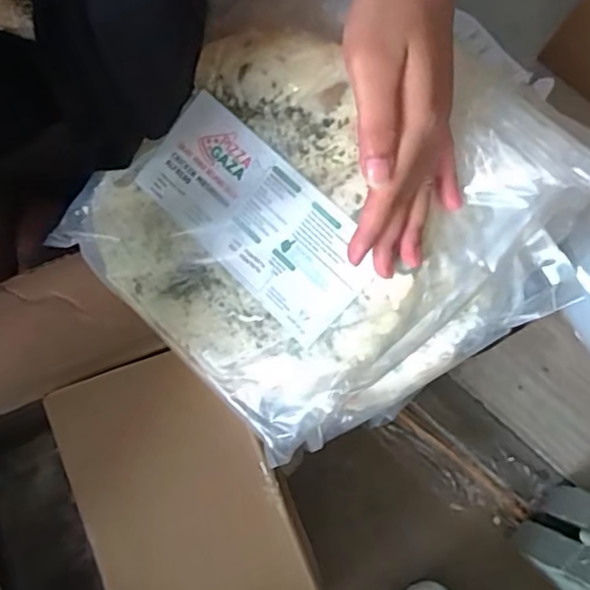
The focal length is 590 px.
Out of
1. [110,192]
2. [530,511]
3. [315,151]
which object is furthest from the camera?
[530,511]

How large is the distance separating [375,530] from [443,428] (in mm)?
106

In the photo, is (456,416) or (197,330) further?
(456,416)

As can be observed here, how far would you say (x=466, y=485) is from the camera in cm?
52.4

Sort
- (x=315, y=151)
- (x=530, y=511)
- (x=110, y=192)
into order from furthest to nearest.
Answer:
1. (x=530, y=511)
2. (x=110, y=192)
3. (x=315, y=151)

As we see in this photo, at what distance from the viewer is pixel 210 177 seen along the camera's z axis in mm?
348

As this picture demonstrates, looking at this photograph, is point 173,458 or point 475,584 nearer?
point 173,458

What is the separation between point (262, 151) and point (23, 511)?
1.120 ft

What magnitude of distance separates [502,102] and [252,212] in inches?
5.80

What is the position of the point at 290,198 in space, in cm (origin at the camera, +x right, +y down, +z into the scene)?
(-0.3, -5.5, 33.7)

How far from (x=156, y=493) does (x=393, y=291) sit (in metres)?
0.183

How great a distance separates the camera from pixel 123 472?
34.3 cm

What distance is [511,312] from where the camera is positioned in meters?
0.368

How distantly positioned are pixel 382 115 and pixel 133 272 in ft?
0.615

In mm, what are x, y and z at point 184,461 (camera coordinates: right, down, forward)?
(-68, 102, 357)

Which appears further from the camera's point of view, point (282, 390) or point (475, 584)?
point (475, 584)

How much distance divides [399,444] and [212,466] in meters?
0.222

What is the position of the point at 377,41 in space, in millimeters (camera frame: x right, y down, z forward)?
(34, -107, 250)

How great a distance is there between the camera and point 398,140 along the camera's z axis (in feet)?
0.876

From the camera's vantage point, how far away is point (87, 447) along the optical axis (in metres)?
0.342

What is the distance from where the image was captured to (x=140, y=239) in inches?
14.23

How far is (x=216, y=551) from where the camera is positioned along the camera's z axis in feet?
1.140

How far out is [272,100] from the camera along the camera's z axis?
33.6 centimetres
